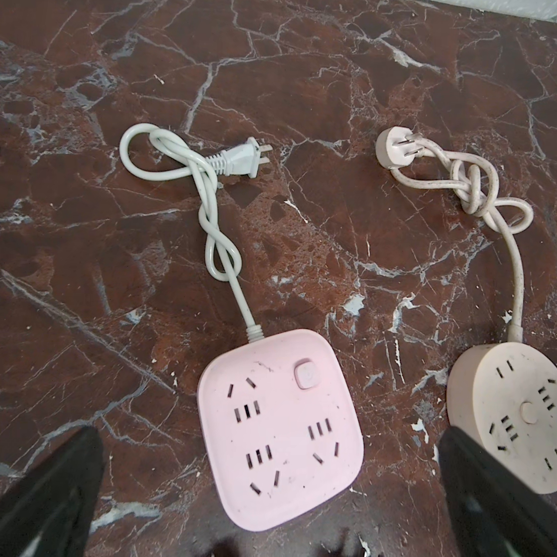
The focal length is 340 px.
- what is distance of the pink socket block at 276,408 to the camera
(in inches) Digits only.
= 8.5
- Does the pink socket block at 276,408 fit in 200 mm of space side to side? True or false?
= true
